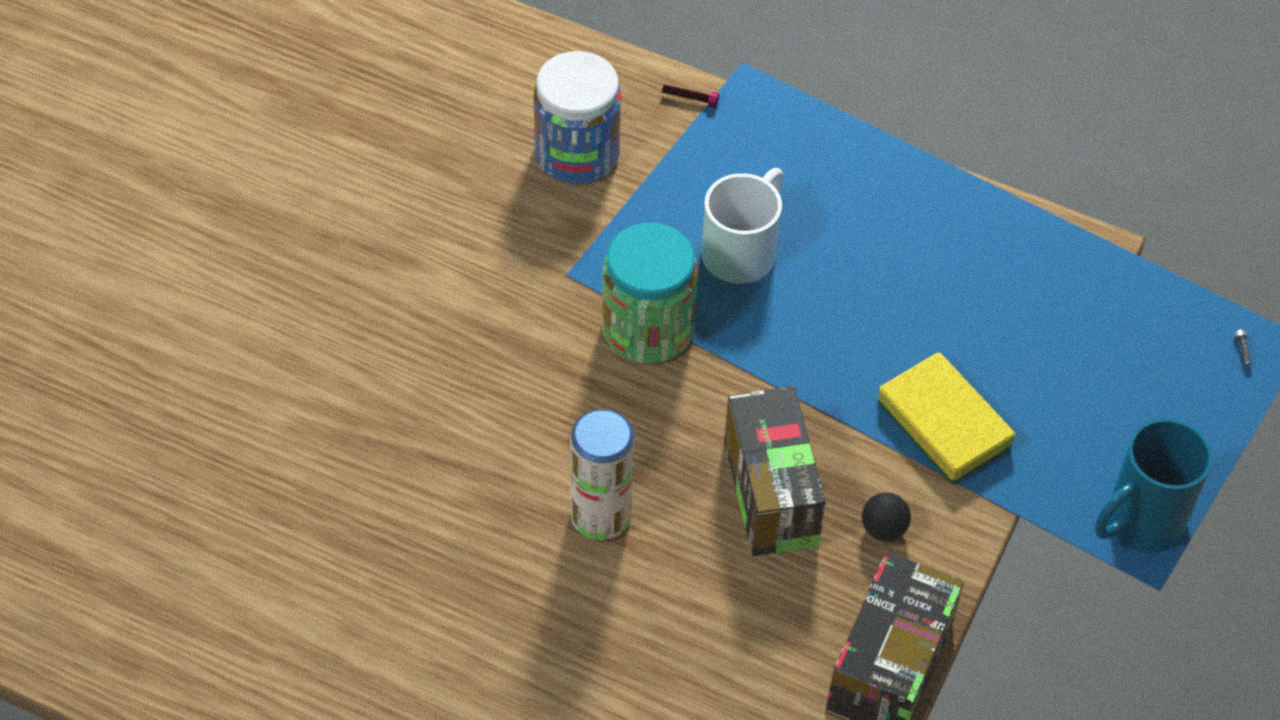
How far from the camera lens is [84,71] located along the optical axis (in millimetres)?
2420

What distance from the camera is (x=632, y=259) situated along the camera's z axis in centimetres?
216.2

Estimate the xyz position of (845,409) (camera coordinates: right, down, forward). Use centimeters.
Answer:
(18.6, 4.5, 220.9)

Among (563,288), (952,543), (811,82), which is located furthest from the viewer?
(811,82)

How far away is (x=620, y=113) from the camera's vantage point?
2314 mm

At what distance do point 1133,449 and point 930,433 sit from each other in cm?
18.0

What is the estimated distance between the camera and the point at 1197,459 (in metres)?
2.09

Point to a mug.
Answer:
(1150,502)

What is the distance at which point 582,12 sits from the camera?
3740 millimetres

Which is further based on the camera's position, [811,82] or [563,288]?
[811,82]

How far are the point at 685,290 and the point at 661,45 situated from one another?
5.236 feet

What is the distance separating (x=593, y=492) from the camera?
2.06m

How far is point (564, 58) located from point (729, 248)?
0.24 metres

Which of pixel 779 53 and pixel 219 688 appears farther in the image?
pixel 779 53

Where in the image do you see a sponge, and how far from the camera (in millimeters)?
[945, 418], 2177 millimeters

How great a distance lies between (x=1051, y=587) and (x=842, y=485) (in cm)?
109.5

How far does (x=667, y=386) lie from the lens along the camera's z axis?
2.22 metres

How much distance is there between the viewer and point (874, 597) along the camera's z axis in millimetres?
2013

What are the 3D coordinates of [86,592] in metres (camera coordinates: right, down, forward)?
(-0.473, 0.199, 2.086)
